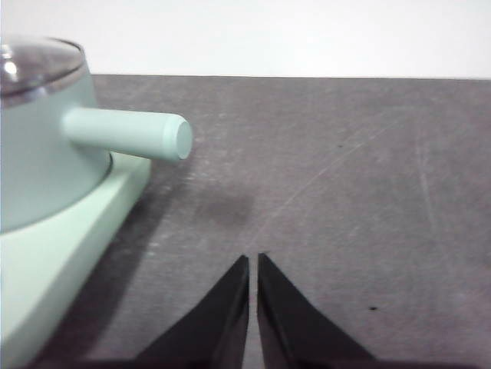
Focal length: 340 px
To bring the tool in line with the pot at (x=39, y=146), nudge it left.
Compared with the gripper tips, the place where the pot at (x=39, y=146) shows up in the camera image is higher.
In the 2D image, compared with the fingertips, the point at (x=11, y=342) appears lower.
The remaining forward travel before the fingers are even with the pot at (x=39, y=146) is 0.113m.
